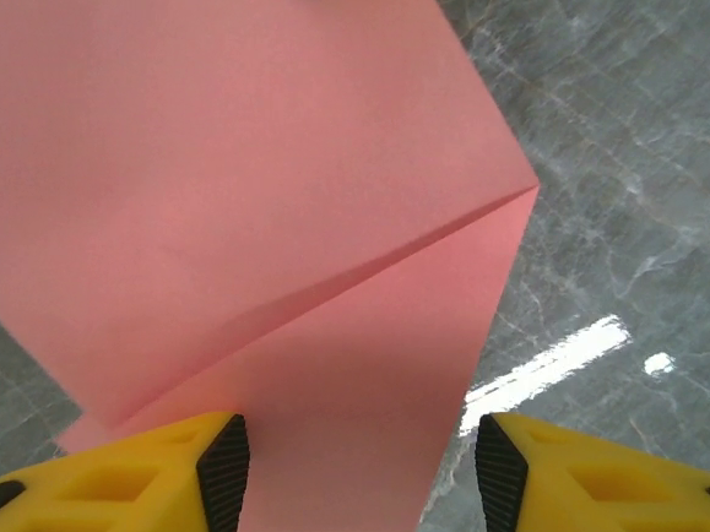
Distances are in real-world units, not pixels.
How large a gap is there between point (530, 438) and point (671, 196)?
9.0 centimetres

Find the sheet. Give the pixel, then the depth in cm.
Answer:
(216, 182), 8.8 cm

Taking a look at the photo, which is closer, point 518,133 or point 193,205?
point 193,205

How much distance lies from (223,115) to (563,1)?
0.10m

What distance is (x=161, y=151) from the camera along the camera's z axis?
8.8 cm

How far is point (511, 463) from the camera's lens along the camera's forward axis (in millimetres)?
76

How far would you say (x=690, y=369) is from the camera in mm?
132

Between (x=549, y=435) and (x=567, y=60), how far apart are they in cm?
9.7

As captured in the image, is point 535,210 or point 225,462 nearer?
point 225,462

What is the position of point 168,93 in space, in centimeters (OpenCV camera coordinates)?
(-3.3, -3.1, 8.5)

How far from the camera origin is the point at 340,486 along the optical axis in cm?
10.7

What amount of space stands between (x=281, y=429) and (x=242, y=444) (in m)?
0.01

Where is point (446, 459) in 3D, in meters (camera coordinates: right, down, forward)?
(0.024, 0.051, 0.128)

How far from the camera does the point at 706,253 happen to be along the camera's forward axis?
5.16 inches

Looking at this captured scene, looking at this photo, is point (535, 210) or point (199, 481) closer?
point (199, 481)

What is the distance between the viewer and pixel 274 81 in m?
0.08

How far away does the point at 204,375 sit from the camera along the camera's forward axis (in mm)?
98

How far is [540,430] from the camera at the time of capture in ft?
0.27
